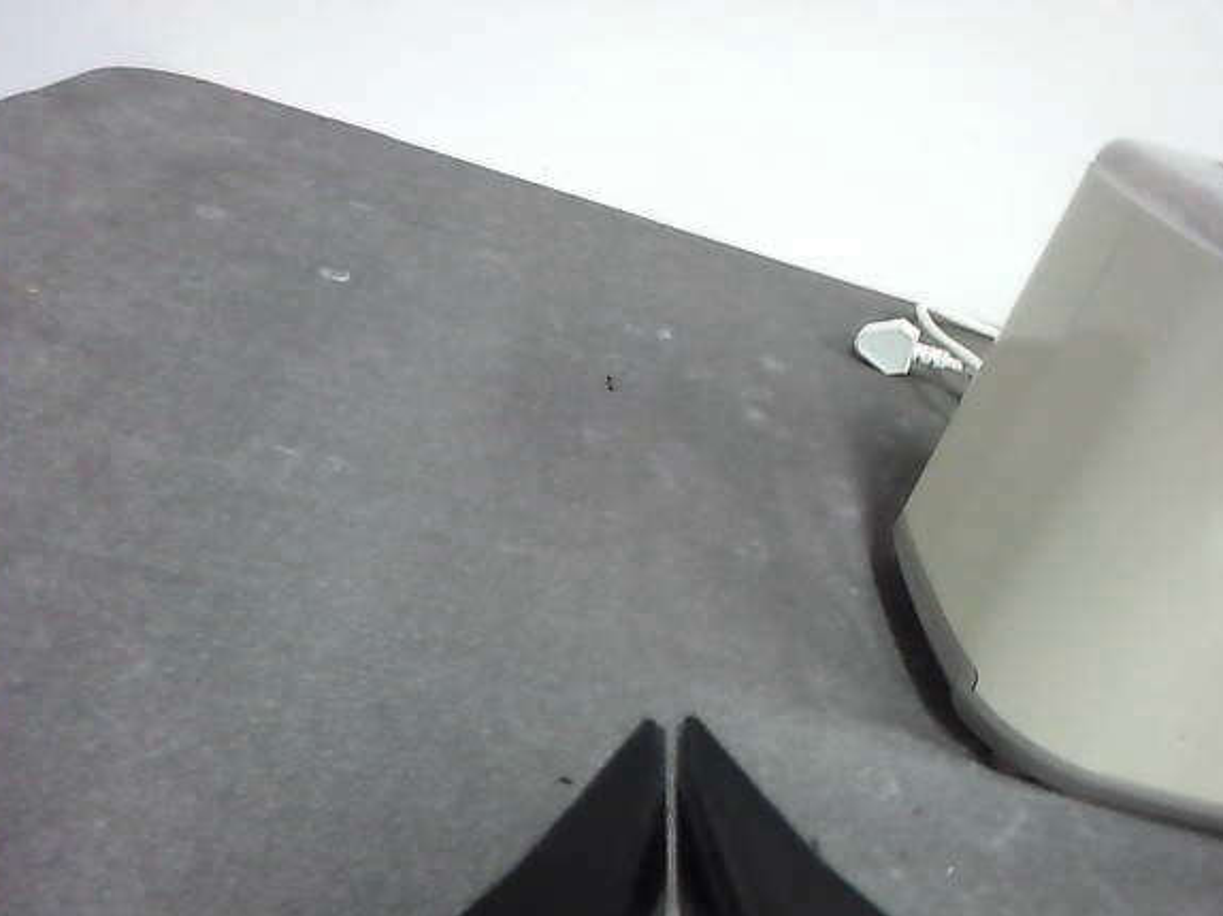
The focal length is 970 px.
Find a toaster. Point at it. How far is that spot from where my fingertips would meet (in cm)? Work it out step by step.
Where the fingertips would meet: at (680, 744), depth ≈ 12.3 cm
Toaster: at (1126, 535), depth ≈ 27.7 cm
Ahead = object depth - fingertip depth = 27.7 - 12.3 = 15.4 cm
Right of the fingertips ≈ 12.8 cm
Down from the fingertips ≈ -2.3 cm
Total distance = √(ahead² + right² + down²) = √(15.4² + 12.8² + (-2.3)²) = 20.2 cm
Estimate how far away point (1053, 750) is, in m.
0.309
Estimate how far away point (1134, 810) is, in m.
0.325
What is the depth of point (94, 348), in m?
0.369
